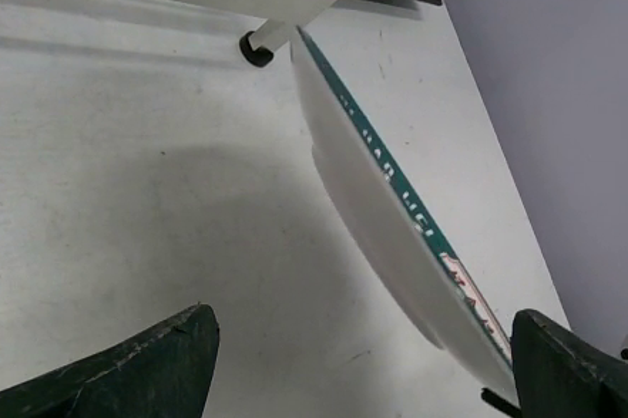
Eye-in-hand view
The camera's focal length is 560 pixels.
Relative to the gripper, how far over to the left or right is the white colour-rimmed plate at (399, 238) (cm)? Round it.
1 centimetre to the right.
How far should I advance the hand so its fingertips are level with the white colour-rimmed plate (cm)? Round it.
About 3 centimetres.
